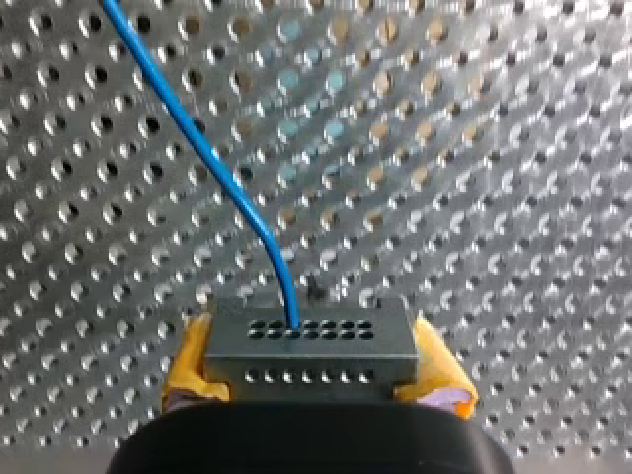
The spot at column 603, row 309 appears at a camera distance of thirty centimetres.
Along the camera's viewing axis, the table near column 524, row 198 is twenty-seven centimetres out.
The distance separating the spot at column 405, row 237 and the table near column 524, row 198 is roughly six centimetres.
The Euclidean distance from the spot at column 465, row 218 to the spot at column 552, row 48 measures eight centimetres.
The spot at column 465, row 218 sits twenty-eight centimetres from the camera.
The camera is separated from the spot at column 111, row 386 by thirty-one centimetres.
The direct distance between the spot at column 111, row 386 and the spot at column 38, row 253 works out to eight centimetres.
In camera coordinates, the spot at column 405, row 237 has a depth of twenty-eight centimetres.
